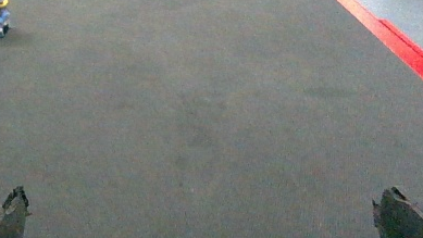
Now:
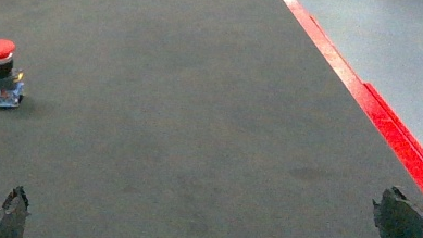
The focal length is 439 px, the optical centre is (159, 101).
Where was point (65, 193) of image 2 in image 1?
[51, 109]
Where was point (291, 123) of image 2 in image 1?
[303, 51]
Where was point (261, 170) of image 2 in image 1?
[272, 90]
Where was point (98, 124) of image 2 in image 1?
[90, 51]
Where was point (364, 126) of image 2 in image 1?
[383, 54]
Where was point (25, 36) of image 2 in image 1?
out of view
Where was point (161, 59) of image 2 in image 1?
[160, 0]
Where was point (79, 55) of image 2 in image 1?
out of view
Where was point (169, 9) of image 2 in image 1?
out of view
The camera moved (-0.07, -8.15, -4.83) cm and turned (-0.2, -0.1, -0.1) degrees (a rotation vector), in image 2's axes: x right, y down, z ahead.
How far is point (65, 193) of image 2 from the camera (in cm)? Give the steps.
Same point in image 1: (51, 109)
Lens distortion: small
With the camera's turn undone = (51, 109) rotated by (0.2, 0.1, 0.1) degrees = (52, 107)
Disparity in y = 107 − 193 = -86 px
Pixels from centre = 107 − 101 = 6 px
Depth = (focal length × move down − pixels from centre × move ahead) ÷ disparity = (439 × (-8.15) − 6 × (-4.83)) ÷ (-86) = (-3577.85 − (-28.98)) ÷ (-86) = -3548.87 ÷ (-86) = 41.3 cm
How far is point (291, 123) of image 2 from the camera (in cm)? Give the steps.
Same point in image 1: (303, 51)
Lens distortion: small
With the camera's turn undone = (303, 51) rotated by (0.2, 0.1, 0.1) degrees = (304, 50)
Disparity in y = 50 − 123 = -73 px
Pixels from centre = 50 − 101 = -51 px
Depth = (focal length × move down − pixels from centre × move ahead) ÷ disparity = (439 × (-8.15) − (-51) × (-4.83)) ÷ (-73) = (-3577.85 − 246.33) ÷ (-73) = -3824.18 ÷ (-73) = 52.4 cm
